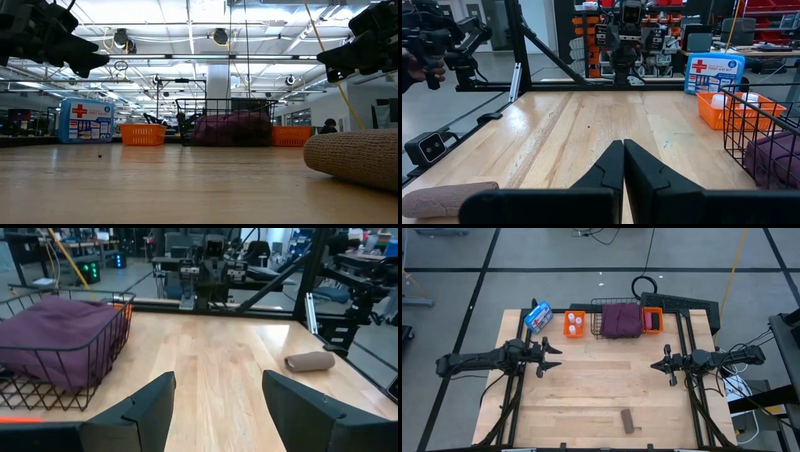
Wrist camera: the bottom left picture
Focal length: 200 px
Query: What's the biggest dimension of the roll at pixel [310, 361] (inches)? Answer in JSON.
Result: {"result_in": 4.3}
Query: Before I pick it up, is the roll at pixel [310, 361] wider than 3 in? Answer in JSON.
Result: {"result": false}
